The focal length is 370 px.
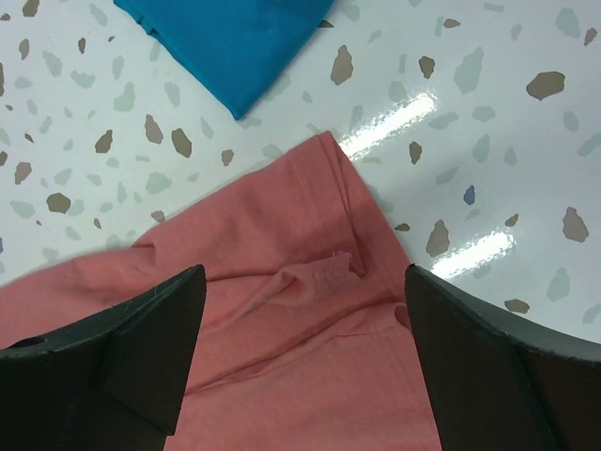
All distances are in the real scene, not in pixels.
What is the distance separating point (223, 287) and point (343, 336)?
0.084 m

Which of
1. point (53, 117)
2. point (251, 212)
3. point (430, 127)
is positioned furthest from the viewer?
point (53, 117)

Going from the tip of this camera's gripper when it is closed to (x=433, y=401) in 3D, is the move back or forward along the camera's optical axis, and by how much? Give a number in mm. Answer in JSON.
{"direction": "back", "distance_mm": 32}

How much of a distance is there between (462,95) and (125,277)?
241 millimetres

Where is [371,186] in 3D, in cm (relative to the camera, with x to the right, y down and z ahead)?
(3.9, -2.8, 22.7)

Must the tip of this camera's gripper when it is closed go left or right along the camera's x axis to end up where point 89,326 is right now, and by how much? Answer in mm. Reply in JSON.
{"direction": "left", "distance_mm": 49}

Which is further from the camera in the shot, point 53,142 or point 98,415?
point 53,142

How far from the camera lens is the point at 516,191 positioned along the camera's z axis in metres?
0.211

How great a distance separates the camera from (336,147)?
22.6 cm

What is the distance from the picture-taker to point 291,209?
0.773ft

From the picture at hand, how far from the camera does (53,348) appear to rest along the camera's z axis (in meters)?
0.067

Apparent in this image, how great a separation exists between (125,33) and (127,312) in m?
0.228

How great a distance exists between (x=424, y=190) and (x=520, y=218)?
0.186ft

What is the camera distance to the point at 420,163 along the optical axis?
22.0 cm

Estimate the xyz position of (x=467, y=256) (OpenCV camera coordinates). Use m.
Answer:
(0.096, 0.015, 0.221)

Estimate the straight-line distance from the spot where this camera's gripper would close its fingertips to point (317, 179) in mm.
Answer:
93

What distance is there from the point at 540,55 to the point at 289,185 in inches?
6.19

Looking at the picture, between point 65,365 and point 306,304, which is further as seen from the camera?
point 306,304

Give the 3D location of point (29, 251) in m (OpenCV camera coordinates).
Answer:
(-0.218, 0.016, 0.286)

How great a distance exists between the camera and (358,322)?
230mm

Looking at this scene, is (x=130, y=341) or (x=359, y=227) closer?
(x=130, y=341)

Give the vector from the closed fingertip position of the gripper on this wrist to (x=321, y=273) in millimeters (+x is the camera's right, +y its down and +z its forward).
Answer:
(10, 8, 77)

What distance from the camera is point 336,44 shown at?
220mm

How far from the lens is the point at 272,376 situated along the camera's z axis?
250 mm

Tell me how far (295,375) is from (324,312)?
0.162ft

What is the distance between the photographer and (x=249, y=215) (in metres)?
0.238

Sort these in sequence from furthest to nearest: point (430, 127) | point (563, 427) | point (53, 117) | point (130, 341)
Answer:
point (53, 117)
point (430, 127)
point (130, 341)
point (563, 427)
